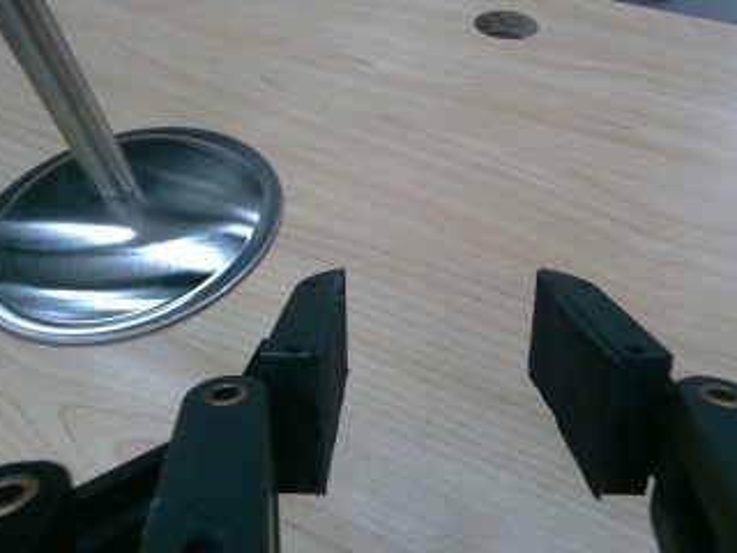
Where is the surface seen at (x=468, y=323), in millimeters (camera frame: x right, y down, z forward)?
(42, 20, 208)

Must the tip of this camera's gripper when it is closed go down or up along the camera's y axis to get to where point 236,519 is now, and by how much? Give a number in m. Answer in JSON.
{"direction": "down", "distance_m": 0.018}

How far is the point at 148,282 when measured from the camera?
22.5cm

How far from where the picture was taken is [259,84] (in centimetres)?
33.2

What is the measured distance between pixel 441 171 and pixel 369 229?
0.058 metres

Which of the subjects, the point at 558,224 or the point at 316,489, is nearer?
the point at 316,489

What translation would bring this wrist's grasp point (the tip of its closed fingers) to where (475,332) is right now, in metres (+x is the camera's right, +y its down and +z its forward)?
(0.029, 0.017, 0.093)

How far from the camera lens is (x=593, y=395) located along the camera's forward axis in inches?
3.04

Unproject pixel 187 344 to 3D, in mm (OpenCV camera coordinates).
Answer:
(-73, 28, 207)

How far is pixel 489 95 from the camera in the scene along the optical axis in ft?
1.042

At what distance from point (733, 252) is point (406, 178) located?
16.4 centimetres

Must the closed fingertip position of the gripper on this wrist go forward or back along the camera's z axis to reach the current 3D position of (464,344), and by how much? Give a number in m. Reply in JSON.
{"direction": "forward", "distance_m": 0.090}

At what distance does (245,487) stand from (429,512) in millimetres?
126

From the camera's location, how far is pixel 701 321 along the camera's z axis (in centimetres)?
20.3

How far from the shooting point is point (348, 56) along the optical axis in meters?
0.353

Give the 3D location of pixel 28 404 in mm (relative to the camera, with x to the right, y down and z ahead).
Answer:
(-127, 48, 193)

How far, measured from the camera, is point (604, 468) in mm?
75

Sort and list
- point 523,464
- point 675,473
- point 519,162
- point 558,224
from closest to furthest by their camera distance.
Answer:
1. point 675,473
2. point 523,464
3. point 558,224
4. point 519,162

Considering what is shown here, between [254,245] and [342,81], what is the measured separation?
0.152 meters

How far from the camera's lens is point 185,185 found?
0.846 ft

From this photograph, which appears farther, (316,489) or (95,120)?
(95,120)

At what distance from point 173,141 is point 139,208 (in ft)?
0.183

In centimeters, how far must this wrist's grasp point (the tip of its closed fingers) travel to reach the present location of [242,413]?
5.6

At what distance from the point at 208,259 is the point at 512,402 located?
0.476ft

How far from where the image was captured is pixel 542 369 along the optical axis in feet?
0.335

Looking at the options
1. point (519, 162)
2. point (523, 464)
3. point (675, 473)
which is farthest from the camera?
point (519, 162)

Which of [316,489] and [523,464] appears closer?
[316,489]
